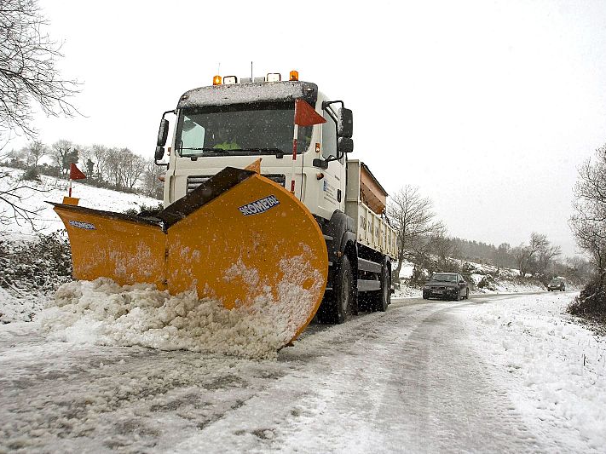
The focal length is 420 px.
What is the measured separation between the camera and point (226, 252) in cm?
436

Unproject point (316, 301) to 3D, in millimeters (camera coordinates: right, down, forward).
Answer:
(126, 678, 3824)

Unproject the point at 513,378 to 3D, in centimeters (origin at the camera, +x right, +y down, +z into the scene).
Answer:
(199, 144, 389)

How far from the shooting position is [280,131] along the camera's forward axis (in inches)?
212

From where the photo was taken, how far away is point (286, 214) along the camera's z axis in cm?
386

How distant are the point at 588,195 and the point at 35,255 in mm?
25851

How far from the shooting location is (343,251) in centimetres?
577

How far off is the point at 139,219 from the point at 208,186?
1.08 meters

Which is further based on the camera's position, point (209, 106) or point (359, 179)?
point (359, 179)

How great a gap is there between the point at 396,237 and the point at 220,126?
877cm

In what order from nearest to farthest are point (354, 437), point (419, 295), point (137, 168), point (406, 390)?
point (354, 437) < point (406, 390) < point (419, 295) < point (137, 168)

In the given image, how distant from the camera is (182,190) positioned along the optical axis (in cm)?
537

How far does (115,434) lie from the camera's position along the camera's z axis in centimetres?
208

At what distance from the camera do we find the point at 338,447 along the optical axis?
2.11 meters

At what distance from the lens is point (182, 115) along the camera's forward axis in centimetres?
589

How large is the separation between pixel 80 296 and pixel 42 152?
681cm

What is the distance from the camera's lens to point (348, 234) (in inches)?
238

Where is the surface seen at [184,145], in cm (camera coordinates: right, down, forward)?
(-160, -111, 572)

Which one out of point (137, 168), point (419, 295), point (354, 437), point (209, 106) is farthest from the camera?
point (137, 168)

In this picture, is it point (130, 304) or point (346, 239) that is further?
point (346, 239)

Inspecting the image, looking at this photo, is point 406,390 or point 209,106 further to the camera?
point 209,106

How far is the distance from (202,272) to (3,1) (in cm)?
672

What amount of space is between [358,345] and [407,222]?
85.0ft
